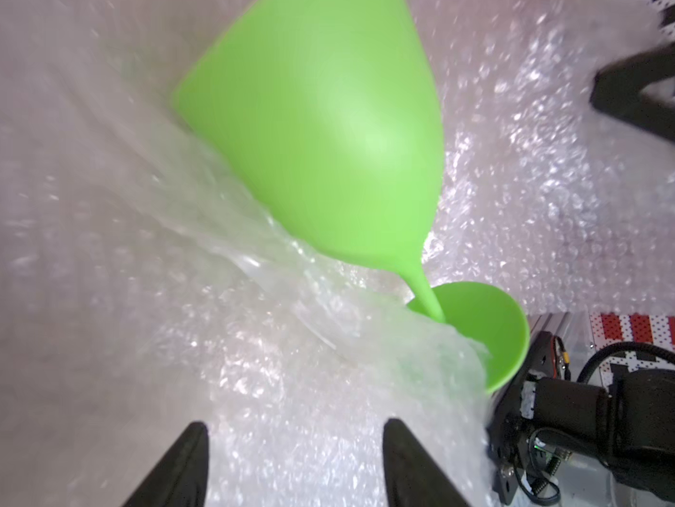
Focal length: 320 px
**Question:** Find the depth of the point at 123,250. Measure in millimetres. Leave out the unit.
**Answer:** 111

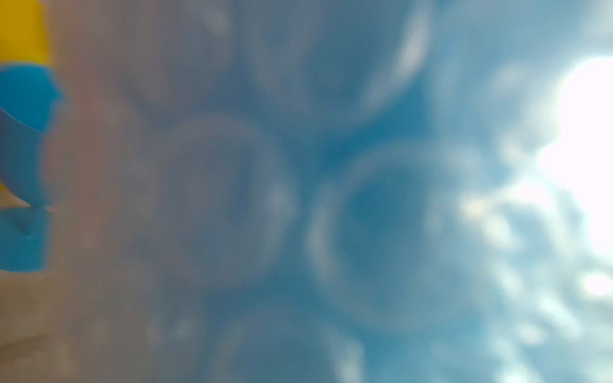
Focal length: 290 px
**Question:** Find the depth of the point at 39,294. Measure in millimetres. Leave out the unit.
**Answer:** 296

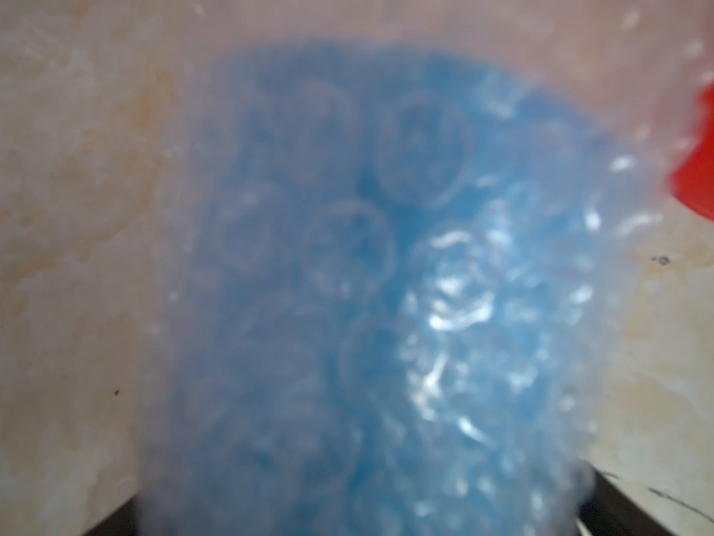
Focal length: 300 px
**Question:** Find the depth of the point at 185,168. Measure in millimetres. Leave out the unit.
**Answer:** 138

